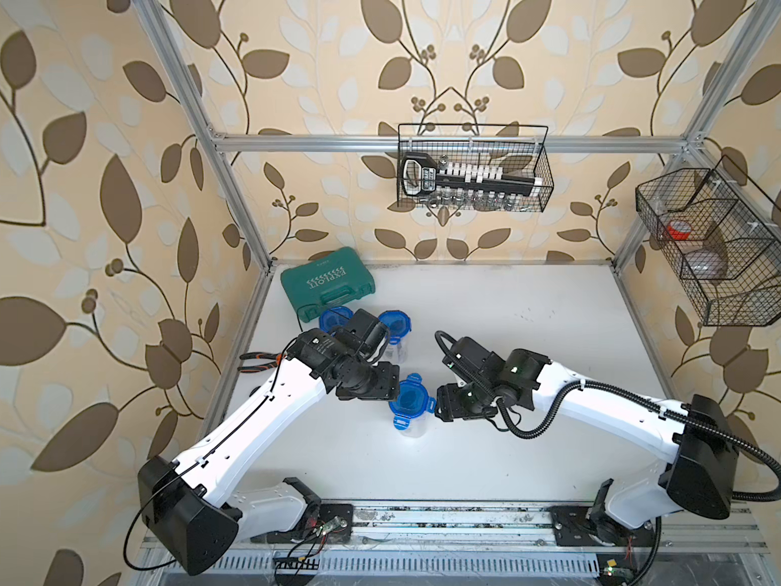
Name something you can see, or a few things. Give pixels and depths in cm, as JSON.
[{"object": "black socket wrench set", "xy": [446, 183], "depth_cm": 87.3}, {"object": "red tape roll", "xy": [678, 229], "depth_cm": 82.7}, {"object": "aluminium frame", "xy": [221, 148], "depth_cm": 95.2}, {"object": "green plastic tool case", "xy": [340, 278], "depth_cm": 113.2}]
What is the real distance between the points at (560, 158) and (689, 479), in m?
0.809
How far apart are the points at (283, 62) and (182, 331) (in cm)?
65.6
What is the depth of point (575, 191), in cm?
106.3
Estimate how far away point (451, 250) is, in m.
1.242
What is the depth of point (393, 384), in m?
0.679
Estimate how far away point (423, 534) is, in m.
0.749
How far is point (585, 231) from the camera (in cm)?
117.7
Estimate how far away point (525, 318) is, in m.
1.101
